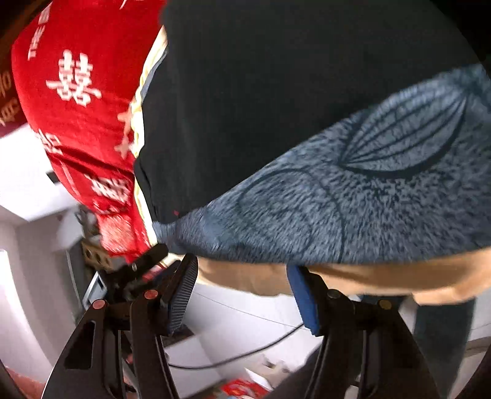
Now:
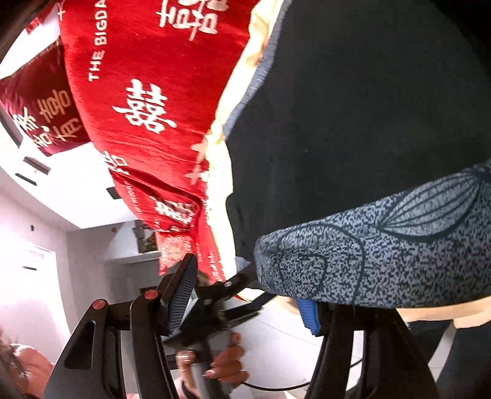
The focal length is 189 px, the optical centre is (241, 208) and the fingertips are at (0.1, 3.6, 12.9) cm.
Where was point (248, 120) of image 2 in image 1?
[161, 81]
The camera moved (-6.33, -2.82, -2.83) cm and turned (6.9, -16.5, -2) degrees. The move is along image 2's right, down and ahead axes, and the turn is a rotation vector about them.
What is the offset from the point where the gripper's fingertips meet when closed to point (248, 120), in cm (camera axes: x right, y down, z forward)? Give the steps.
Same point in image 1: (161, 81)
Lens distortion: too large to triangulate
Depth: about 30.1 cm
Right of the camera: about 1.2 cm
Down from the camera: about -15.2 cm
Offset = (right, down, depth) - fingertips = (1.2, -15.2, 30.1) - (0.1, 3.6, 12.9) = (1.1, -18.8, 17.2) cm
If I closed now, would that point be between the fingertips? no
